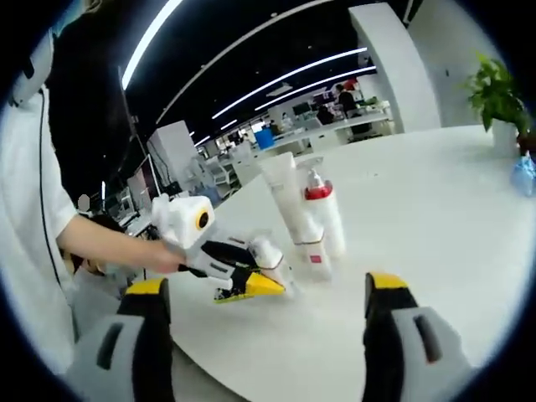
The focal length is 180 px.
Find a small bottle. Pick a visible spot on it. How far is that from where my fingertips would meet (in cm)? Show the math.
Where the fingertips would meet: pixel (281, 271), depth ~ 12.8 cm
Small bottle: pixel (269, 257), depth ~ 19.1 cm
Ahead = object depth - fingertip depth = 19.1 - 12.8 = 6.3 cm
Right of the fingertips ~ -0.8 cm
Down from the fingertips ~ 1.0 cm
Straight-line distance = sqrt(ahead**2 + right**2 + down**2) = sqrt(6.3**2 + (-0.8)**2 + 1.0**2) = 6.4 cm
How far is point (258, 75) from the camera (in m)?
3.656
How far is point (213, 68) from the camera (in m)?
2.649
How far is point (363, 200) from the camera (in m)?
0.379
